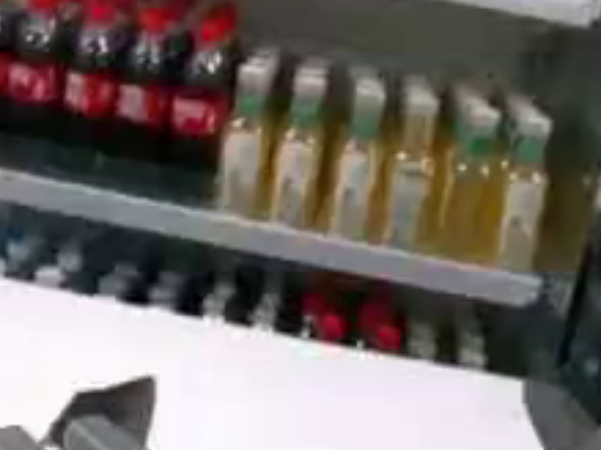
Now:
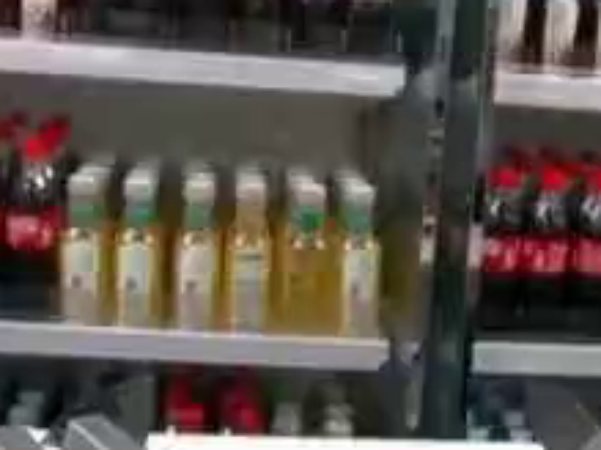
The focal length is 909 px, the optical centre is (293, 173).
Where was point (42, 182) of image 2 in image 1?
[212, 68]
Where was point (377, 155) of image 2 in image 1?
[553, 85]
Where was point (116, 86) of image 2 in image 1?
out of view
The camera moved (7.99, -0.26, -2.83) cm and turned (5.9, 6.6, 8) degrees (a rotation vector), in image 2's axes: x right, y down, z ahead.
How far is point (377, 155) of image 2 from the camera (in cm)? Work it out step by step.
In image 1: (553, 85)
Lens distortion: small
With the camera's turn undone = (553, 85) rotated by (-5.9, -6.6, -8) degrees = (434, 153)
Shift in x = 434 - 377 = 57 px
Pixels from centre = 434 - 293 = 141 px
Depth = (focal length · move right - pixels from centre · move ahead) / shift = (909 · 7.99 - 141 · (-2.83)) / 57 = (7262.91 - (-399.03)) / 57 = 7661.94 / 57 = 134.4 cm
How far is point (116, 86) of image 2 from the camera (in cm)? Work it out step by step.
In image 1: out of view, so can't triangulate
Depth by eye ≈ 144.6 cm
